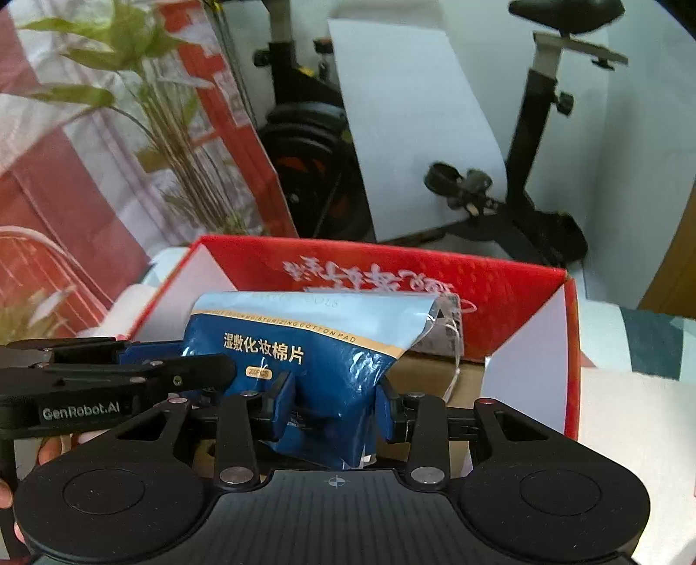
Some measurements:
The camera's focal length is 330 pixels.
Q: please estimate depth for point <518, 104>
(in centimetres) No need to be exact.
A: 66 centimeters
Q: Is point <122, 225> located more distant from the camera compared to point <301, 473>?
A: Yes
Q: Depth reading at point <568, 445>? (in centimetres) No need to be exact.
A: 6 centimeters
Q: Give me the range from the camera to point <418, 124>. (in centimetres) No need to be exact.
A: 61 centimeters
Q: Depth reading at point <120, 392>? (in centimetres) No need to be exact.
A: 11 centimeters
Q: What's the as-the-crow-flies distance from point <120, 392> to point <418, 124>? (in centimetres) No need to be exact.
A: 72 centimeters
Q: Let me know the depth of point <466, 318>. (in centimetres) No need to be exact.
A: 22 centimeters
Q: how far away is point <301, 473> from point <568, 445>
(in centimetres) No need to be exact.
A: 7 centimeters
